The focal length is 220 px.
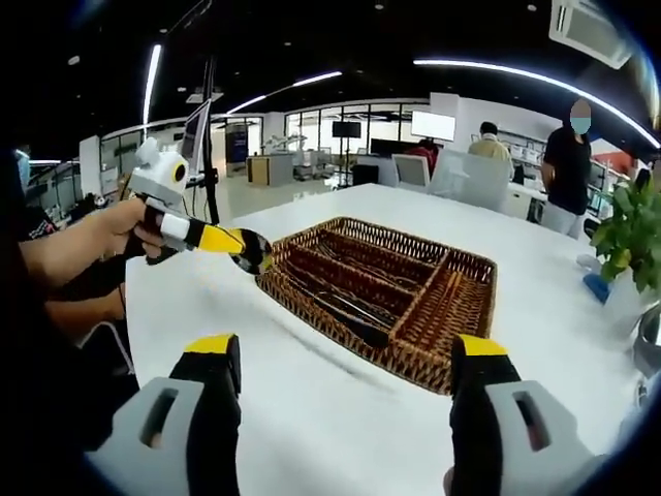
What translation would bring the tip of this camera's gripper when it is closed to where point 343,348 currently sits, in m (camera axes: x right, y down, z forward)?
(-0.010, 0.073, 0.111)

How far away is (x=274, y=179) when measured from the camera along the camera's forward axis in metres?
4.574

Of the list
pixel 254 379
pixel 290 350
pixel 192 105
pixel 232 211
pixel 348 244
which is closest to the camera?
pixel 254 379

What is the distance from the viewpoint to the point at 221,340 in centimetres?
9.0

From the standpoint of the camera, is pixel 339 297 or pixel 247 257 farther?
pixel 339 297

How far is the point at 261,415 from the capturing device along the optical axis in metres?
0.147

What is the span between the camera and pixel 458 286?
0.333 metres

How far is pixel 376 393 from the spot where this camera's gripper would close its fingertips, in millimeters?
116

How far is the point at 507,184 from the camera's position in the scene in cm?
87.8

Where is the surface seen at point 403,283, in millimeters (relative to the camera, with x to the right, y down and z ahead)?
(100, 70, 345)

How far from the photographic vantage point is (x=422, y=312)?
0.930 ft

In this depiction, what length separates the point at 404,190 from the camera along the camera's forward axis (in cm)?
108.5

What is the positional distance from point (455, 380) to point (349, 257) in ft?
1.149

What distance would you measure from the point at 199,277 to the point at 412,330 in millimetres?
378

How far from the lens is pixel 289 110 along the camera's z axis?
5448mm

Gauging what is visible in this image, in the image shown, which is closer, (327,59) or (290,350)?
(290,350)

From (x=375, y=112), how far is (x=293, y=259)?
18.477 feet

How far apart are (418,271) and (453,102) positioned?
5012 mm

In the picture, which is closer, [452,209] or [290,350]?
[290,350]

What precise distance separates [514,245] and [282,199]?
3.529m

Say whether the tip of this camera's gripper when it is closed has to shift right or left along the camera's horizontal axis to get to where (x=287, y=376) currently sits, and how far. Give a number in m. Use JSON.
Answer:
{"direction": "left", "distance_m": 0.070}

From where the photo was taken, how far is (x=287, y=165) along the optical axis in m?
4.748

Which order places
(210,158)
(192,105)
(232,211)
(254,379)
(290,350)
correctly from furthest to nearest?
(192,105) > (232,211) > (210,158) > (290,350) > (254,379)

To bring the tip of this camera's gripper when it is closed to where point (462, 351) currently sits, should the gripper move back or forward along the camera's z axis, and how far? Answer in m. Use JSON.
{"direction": "back", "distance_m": 0.045}

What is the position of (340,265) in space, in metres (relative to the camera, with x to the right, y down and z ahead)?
(-0.003, 0.035, 0.323)

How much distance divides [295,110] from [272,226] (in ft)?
20.626

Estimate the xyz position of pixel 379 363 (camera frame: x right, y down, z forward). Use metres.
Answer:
(0.041, 0.134, 0.211)
